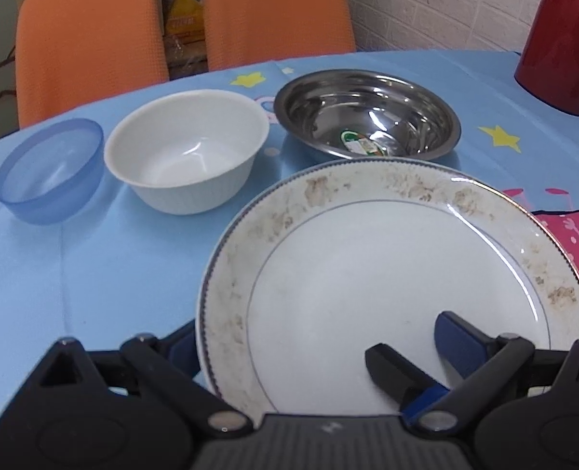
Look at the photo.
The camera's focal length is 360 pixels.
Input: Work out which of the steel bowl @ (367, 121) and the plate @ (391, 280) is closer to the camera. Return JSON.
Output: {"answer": "plate"}
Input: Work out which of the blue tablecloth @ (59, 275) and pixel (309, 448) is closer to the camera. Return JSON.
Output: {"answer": "pixel (309, 448)"}
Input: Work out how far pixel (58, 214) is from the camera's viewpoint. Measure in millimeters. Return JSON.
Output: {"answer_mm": 221}
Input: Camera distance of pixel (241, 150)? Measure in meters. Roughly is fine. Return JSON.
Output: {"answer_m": 0.26}
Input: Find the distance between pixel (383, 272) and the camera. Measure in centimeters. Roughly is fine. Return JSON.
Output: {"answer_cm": 17}
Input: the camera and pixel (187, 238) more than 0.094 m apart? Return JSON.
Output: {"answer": true}
